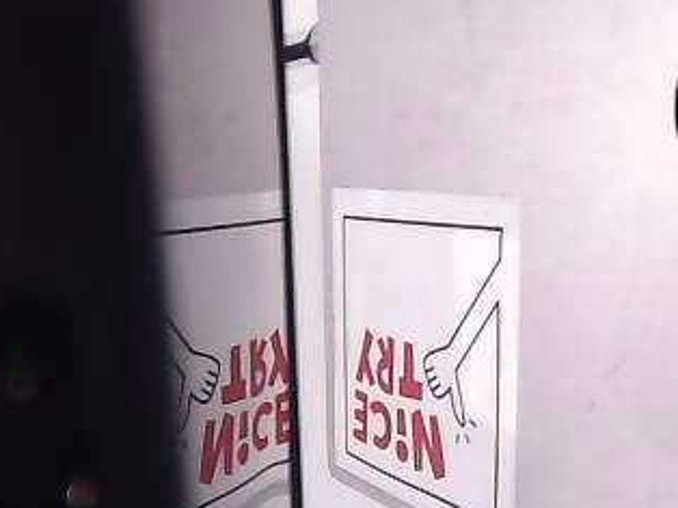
Measure how far pixel (655, 279) and pixel (504, 161) are from each other. Report lengths in cm. Answer in JSON. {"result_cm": 5.3}
Tell me: pixel (655, 279) or pixel (333, 20), which is nearer the camera? Answer in JSON. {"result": "pixel (655, 279)"}
Out of pixel (655, 418) and pixel (504, 161), which is closer in? Answer in JSON. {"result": "pixel (655, 418)"}
Can you tell how far pixel (439, 180) is from the camera? Report lengths in cm. Answer in JSON. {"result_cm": 26.0}
How distant is pixel (473, 400) from pixel (573, 359)? Report lengths in cm. Answer in JSON. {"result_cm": 4.0}
